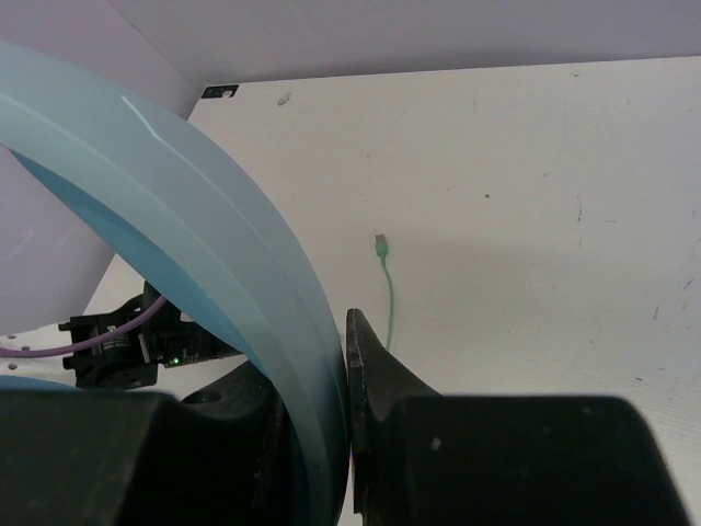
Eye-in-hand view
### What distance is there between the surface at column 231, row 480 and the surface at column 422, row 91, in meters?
Around 0.712 m, point to point.

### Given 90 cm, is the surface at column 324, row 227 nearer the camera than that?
Yes.

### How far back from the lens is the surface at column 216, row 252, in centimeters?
6.8 cm.

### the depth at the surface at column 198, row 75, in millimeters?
The depth is 949 mm.

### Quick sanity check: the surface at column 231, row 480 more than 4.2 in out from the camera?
No.

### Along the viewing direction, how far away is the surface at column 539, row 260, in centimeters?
49.4 cm, roughly.

